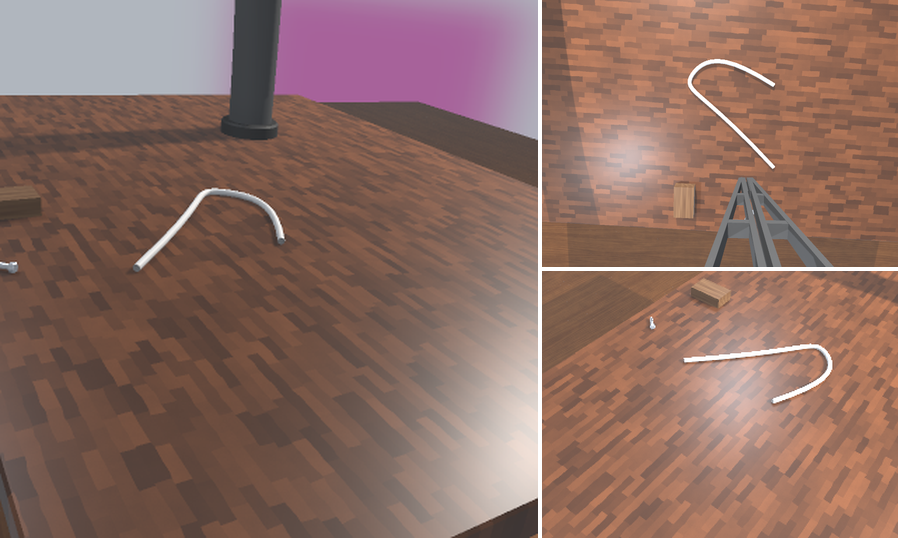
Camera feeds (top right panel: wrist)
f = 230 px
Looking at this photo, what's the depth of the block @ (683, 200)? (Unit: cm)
42.6 centimetres

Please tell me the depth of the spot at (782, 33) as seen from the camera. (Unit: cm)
39.6 centimetres

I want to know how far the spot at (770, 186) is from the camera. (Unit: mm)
442 millimetres

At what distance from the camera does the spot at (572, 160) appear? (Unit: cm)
43.1 centimetres

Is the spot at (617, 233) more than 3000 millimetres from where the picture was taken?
no

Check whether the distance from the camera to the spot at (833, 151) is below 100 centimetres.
yes

